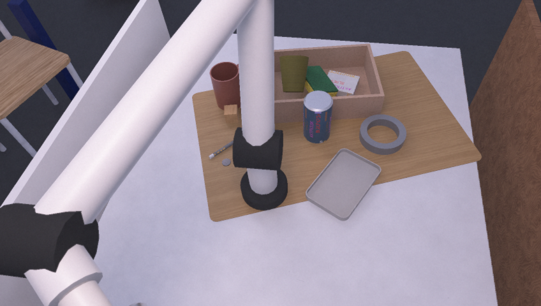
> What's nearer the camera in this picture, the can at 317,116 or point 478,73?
The can at 317,116
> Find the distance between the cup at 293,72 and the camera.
96.1cm
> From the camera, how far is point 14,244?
39.7cm
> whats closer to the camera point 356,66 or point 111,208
Point 111,208
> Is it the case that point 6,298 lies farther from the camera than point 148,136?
Yes
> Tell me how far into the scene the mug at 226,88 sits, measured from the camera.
97.5cm
